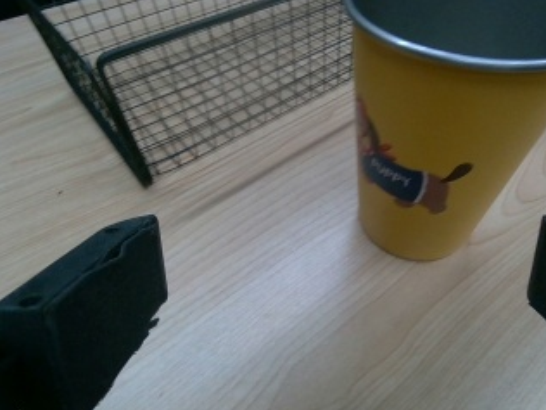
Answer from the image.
Where in the image can you see the yellow cup? Not visible? Then just say "missing".

(x=463, y=144)

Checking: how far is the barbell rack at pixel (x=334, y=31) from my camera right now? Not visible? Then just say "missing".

missing

